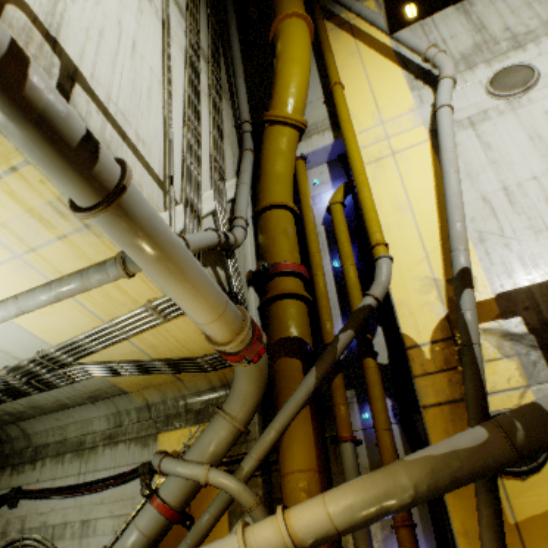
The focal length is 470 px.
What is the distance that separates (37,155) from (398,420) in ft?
19.0

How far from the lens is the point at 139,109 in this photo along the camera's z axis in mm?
6415

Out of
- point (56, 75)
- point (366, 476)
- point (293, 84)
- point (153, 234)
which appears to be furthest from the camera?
point (293, 84)

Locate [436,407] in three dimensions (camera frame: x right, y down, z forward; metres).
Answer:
(2.17, 1.84, 6.42)

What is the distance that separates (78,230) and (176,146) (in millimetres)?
2805

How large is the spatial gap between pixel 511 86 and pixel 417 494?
753 cm

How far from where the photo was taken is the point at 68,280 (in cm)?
525

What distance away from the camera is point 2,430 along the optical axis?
877cm

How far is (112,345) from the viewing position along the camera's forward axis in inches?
265

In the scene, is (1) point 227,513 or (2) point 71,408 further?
(2) point 71,408

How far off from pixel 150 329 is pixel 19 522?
489 centimetres

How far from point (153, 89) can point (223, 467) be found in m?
5.75

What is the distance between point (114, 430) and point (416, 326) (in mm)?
5520

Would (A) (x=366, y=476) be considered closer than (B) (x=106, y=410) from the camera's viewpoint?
Yes

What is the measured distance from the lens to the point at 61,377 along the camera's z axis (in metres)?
7.11

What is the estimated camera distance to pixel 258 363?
6393 millimetres

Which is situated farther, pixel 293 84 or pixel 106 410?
pixel 293 84

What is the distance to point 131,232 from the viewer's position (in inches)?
169

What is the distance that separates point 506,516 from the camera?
17.7ft

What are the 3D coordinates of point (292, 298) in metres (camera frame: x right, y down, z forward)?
(0.28, 0.47, 8.15)

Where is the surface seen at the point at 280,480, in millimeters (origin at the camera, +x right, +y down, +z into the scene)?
(87, 2988, 6443)

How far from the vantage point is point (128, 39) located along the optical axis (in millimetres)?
6849

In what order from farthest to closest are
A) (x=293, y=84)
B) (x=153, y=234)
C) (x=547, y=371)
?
(x=293, y=84), (x=547, y=371), (x=153, y=234)
